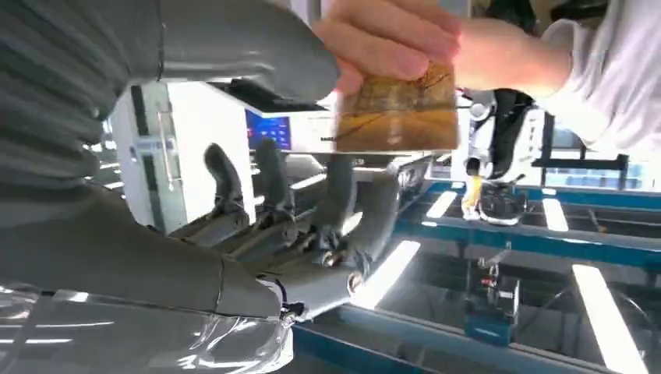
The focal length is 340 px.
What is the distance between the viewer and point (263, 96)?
128.6 centimetres

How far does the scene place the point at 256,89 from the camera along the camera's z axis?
1.316 meters

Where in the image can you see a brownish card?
(398, 109)
